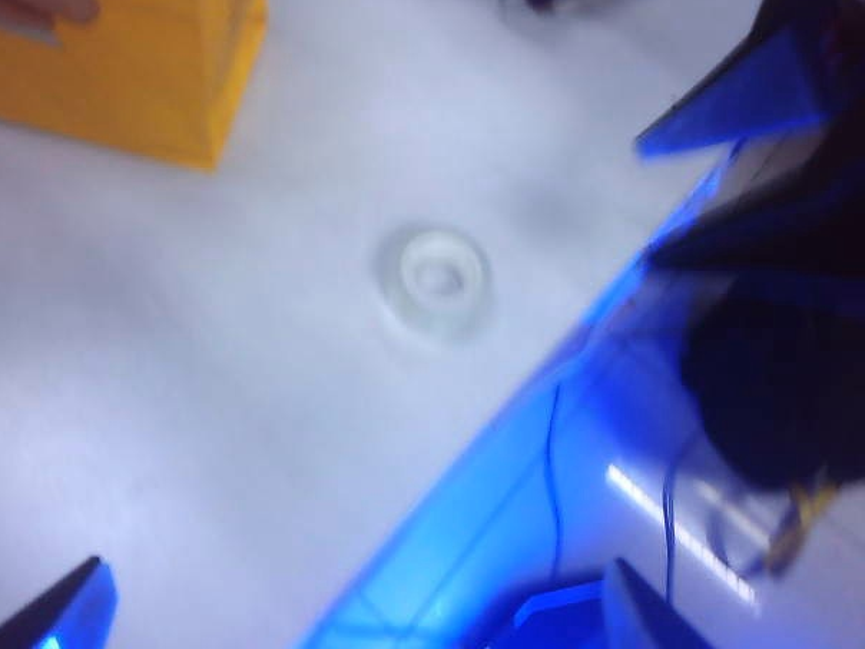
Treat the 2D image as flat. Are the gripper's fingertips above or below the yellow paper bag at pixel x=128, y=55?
Below.
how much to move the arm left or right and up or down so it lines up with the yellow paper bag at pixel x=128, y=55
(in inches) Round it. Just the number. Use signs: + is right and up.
(-4, 2)
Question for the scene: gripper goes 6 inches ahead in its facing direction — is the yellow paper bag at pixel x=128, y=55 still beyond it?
Yep.
